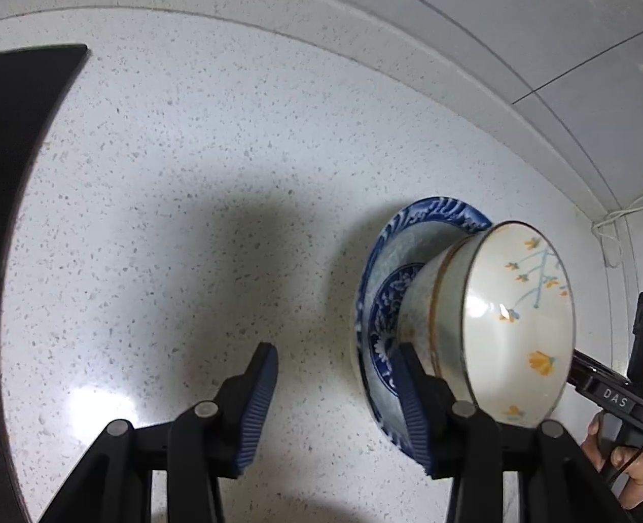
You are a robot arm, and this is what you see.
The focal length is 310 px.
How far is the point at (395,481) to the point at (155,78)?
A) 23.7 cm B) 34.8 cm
B)
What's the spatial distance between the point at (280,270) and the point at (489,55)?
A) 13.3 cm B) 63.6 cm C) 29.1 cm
C)
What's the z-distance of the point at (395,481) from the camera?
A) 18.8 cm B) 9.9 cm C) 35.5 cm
A)
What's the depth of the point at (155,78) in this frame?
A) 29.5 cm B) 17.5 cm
B)
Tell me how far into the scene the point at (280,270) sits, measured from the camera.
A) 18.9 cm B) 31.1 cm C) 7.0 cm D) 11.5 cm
A)
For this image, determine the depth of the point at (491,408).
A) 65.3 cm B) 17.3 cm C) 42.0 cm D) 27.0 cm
B)
